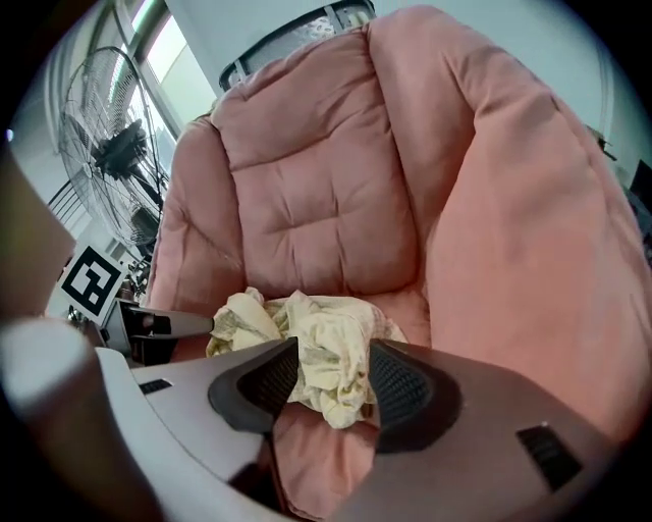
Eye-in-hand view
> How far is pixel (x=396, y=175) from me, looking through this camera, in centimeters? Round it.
19 cm
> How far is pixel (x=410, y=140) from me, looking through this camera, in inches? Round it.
6 in
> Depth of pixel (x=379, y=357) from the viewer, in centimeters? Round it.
9 cm
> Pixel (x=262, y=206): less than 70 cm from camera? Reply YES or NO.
YES
